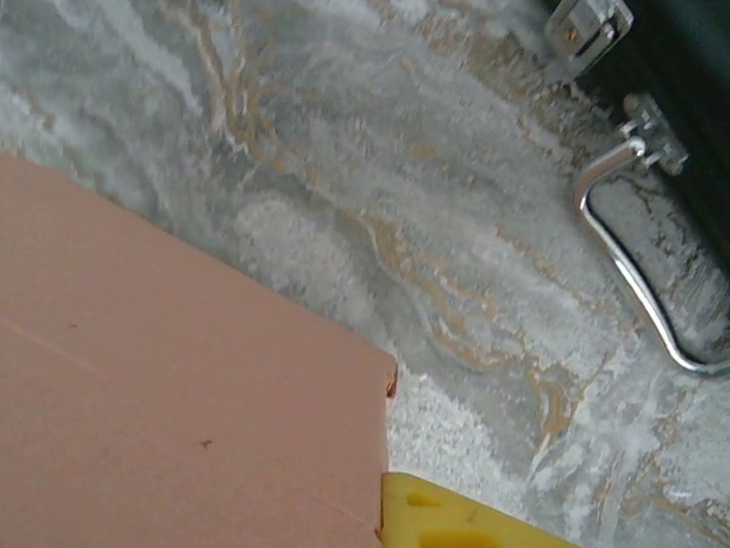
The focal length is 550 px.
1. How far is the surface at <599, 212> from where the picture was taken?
Approx. 236 mm.
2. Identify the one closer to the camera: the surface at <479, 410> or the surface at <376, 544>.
The surface at <376, 544>.
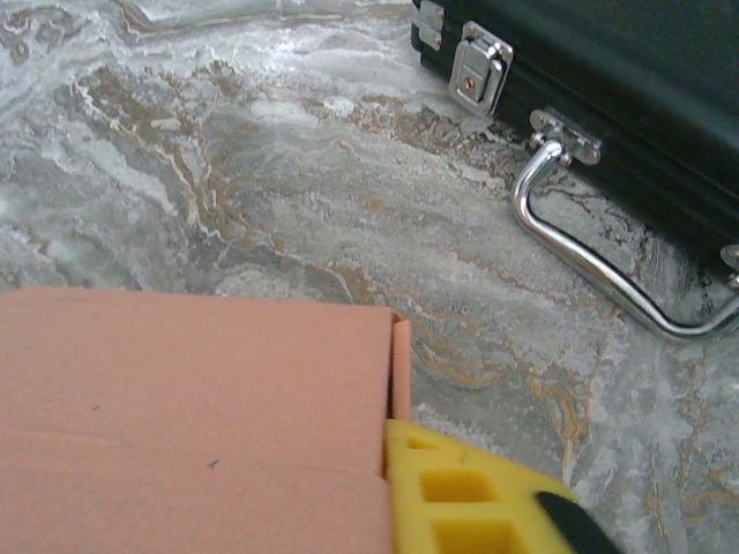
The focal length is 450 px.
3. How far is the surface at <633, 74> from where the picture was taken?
Approx. 164 mm.
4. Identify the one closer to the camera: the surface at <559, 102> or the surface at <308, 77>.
The surface at <559, 102>.
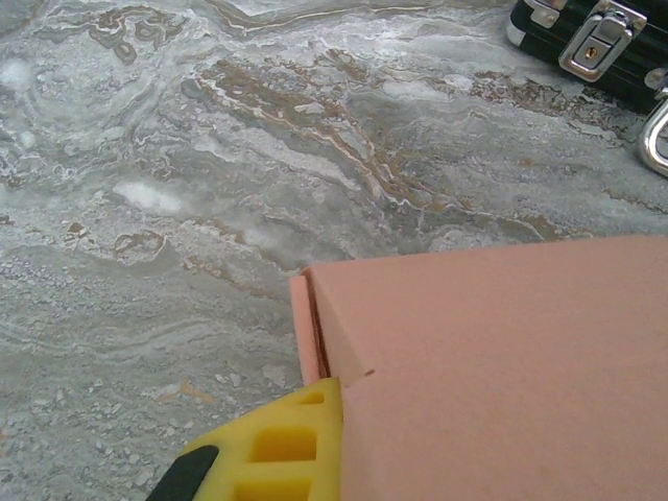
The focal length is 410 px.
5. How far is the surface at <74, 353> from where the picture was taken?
Approx. 161 mm.
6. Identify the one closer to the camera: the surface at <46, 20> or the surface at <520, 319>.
The surface at <520, 319>.
